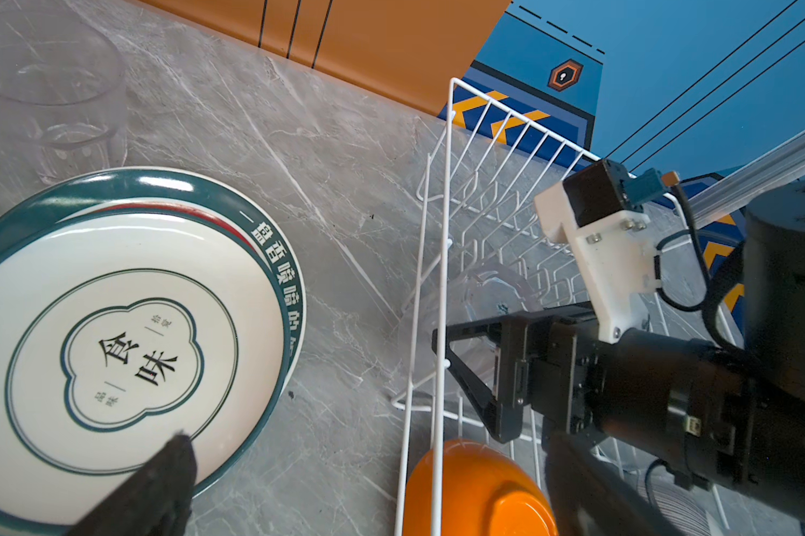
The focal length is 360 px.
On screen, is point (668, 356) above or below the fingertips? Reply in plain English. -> In the 2D image, point (668, 356) is above the fingertips.
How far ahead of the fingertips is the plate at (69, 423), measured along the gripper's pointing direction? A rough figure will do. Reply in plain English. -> Moving straight along its axis, the tool tip reaches the level of the plate at (69, 423) after 8 centimetres.
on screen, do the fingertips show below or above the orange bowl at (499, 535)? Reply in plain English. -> The fingertips appear above the orange bowl at (499, 535) in the photo.
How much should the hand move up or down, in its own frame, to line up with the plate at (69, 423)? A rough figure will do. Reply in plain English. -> The TCP, moving up or down in the gripper frame to center on the plate at (69, 423), needs to go 8 centimetres down.
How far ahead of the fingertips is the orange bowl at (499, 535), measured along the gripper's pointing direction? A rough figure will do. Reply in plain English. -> Moving straight along its axis, the tool tip reaches the level of the orange bowl at (499, 535) after 6 centimetres.
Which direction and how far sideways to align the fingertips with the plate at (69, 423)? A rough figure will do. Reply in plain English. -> The left/right gap between the gripper fingers and the plate at (69, 423) measures 16 centimetres left.
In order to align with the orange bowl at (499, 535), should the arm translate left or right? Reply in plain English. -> In the photo, the orange bowl at (499, 535) is found to the right of the gripper.
